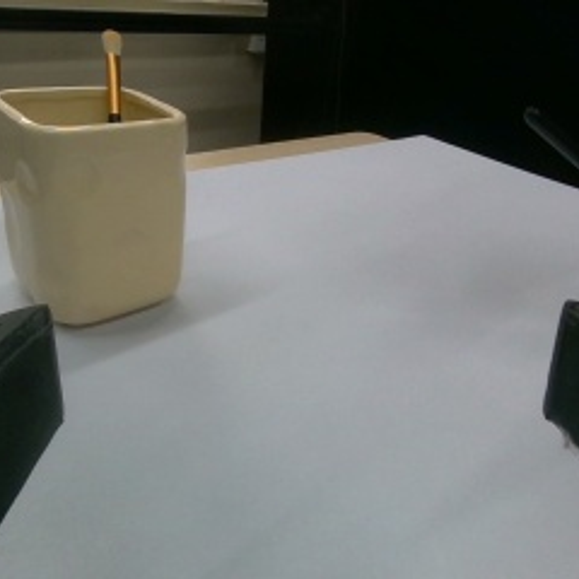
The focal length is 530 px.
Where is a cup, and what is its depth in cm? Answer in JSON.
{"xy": [90, 172], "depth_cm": 23.9}
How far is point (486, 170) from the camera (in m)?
0.615
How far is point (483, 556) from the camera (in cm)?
19.4
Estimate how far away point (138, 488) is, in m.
0.205
